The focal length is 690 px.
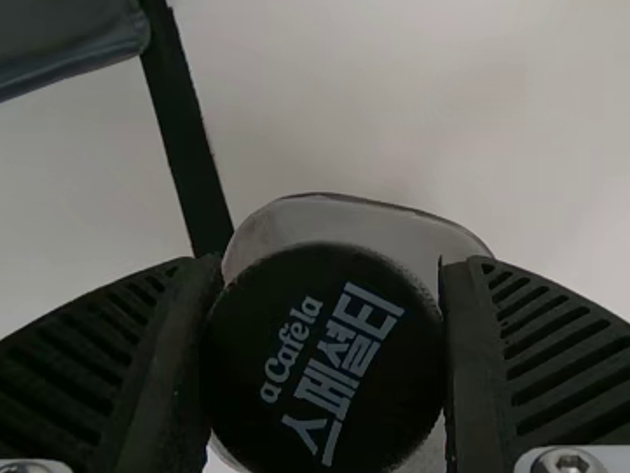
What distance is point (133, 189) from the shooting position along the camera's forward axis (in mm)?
299

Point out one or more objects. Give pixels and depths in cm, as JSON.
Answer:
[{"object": "cap", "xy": [325, 414], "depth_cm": 10.1}]

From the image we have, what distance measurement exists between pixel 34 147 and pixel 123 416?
0.253 metres

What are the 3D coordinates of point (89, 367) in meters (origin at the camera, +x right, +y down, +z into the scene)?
(-0.029, 0.017, 0.092)

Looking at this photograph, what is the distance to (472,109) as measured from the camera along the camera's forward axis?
0.946 ft

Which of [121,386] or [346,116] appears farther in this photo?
[346,116]

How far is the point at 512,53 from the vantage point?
29.1 centimetres

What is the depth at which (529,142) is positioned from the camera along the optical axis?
283mm

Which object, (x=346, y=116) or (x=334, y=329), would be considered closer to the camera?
(x=334, y=329)

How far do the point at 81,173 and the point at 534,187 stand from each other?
0.632 ft

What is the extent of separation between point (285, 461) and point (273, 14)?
0.798 ft

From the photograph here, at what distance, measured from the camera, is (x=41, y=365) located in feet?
0.300

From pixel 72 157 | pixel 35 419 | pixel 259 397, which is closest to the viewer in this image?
pixel 35 419

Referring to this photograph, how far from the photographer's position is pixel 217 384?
0.105m

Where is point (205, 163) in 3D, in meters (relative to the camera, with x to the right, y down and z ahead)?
(-0.046, -0.031, 0.297)

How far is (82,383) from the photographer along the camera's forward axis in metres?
0.088

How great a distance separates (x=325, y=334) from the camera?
0.332ft

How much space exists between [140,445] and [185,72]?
0.250m
